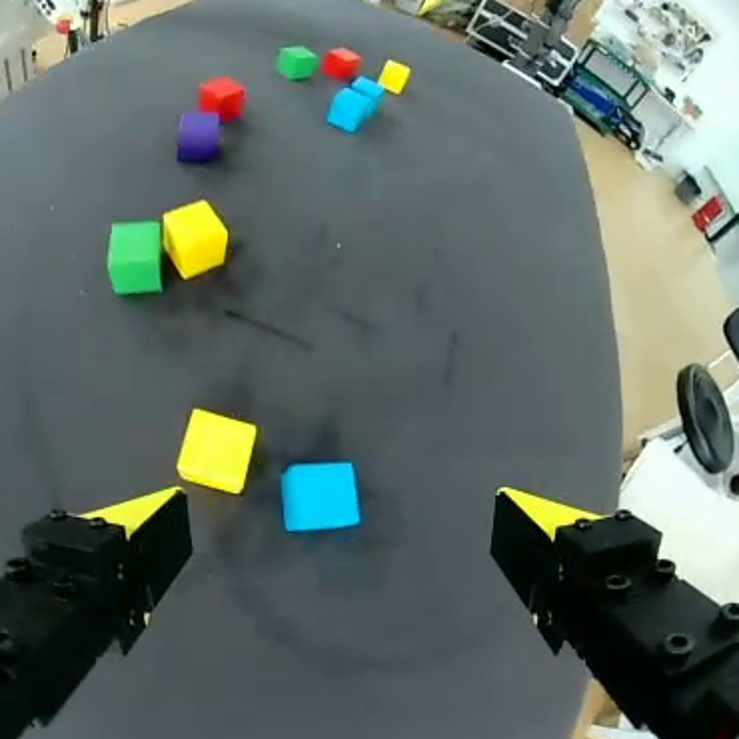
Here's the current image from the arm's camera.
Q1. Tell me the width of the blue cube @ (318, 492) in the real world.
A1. 0.034 meters

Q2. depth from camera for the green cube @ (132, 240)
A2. 0.208 meters

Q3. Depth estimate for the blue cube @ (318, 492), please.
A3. 0.183 meters

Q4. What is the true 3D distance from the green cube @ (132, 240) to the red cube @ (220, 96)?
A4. 0.176 meters

